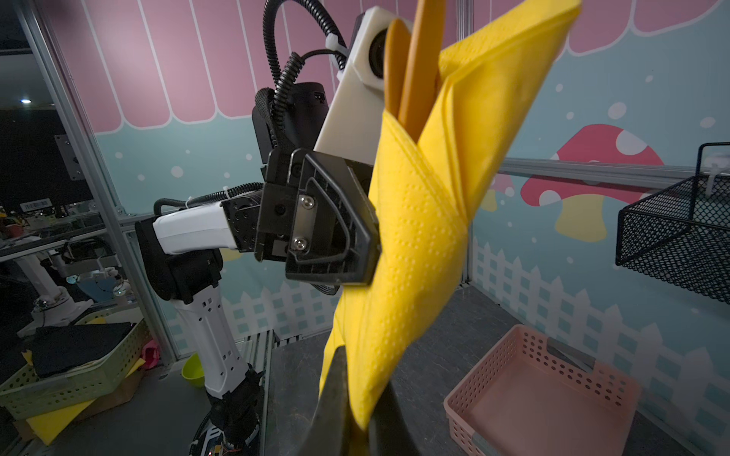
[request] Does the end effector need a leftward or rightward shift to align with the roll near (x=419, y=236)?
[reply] right
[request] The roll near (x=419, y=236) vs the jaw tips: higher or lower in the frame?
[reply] higher
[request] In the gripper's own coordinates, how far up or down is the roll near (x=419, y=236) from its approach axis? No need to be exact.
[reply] 6 cm up
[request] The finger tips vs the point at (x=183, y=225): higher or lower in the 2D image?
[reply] lower
